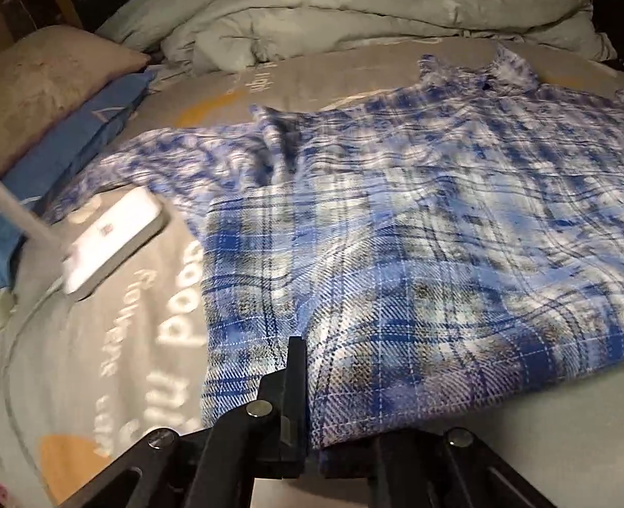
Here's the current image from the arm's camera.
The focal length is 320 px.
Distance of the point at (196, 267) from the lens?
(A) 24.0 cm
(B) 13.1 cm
(A)

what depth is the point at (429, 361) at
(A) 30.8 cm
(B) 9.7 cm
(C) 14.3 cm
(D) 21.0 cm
(B)

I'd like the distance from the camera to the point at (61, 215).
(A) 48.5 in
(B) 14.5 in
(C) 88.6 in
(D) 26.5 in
(B)

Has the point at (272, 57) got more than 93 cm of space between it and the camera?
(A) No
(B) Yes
(A)

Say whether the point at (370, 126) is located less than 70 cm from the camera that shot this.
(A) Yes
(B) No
(A)

